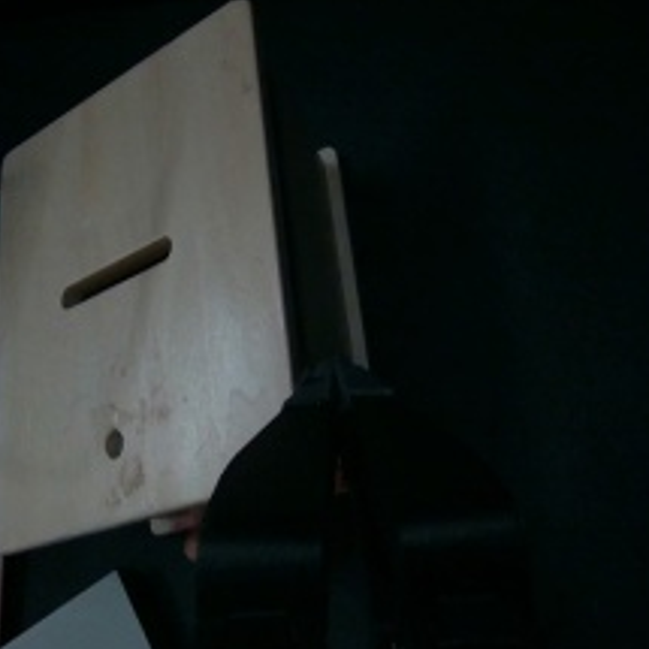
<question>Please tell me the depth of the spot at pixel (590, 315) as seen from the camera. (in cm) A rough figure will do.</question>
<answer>21</answer>
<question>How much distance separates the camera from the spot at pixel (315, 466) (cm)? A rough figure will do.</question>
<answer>9</answer>
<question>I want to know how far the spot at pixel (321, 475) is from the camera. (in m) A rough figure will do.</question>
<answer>0.09</answer>
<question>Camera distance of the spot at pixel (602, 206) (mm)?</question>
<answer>219</answer>
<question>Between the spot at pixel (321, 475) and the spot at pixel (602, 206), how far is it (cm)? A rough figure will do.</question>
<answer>19</answer>
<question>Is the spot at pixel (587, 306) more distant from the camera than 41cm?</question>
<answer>no</answer>
